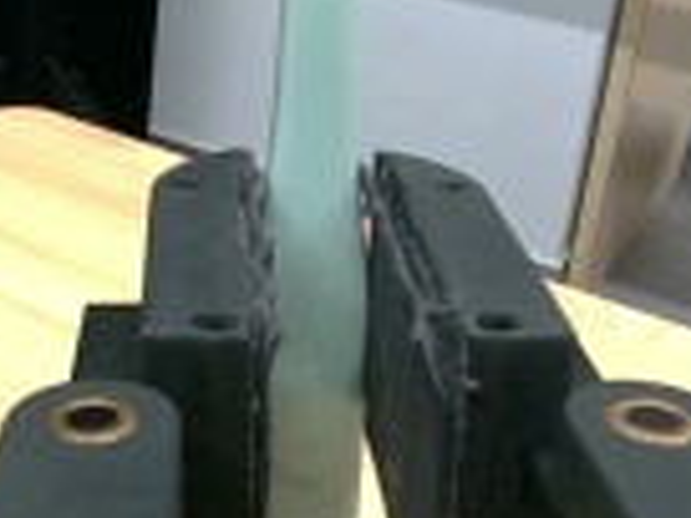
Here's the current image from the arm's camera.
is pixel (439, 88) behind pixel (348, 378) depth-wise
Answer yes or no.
Yes.
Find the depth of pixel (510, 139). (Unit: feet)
~5.0 ft.
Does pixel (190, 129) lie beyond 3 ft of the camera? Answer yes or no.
Yes.
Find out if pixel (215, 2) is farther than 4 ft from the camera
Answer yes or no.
Yes.
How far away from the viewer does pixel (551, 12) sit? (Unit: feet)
~4.7 ft.
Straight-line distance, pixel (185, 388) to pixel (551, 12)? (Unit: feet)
~4.7 ft.
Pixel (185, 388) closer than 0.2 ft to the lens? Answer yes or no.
No.
